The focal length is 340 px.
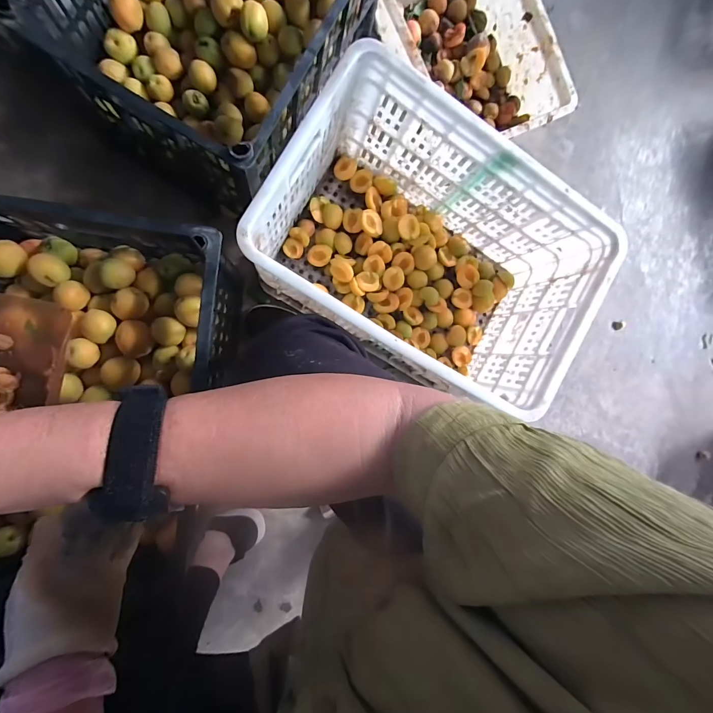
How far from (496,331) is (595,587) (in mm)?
699

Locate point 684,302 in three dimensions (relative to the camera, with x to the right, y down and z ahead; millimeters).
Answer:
(868, -144, 923)

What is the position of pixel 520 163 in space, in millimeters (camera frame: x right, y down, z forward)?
(247, -293, 519)

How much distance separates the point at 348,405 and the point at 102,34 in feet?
2.38

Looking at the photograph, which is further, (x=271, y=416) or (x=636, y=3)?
(x=636, y=3)

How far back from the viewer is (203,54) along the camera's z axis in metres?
0.52

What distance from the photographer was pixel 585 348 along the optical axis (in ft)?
2.85

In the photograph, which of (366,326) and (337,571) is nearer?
(337,571)

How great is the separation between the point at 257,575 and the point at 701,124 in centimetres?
158.2

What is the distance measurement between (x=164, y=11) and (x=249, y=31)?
15.4 centimetres

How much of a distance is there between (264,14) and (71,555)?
736mm

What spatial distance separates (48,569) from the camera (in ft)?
0.96

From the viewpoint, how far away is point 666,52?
0.89 m

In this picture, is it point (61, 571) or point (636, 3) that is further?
point (636, 3)

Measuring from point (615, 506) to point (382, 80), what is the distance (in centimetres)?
59.8

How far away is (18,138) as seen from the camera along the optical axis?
0.61m

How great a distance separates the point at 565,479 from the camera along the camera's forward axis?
0.14 meters

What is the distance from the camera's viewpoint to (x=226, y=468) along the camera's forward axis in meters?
0.17

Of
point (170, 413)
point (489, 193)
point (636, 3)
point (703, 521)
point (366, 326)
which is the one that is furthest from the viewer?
point (636, 3)

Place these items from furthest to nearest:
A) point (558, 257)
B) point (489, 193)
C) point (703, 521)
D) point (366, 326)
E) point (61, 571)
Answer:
point (558, 257), point (489, 193), point (366, 326), point (61, 571), point (703, 521)

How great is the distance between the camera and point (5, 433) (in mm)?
149

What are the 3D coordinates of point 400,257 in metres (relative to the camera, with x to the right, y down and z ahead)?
(0.092, -0.209, 0.721)

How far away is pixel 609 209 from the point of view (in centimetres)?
86.5
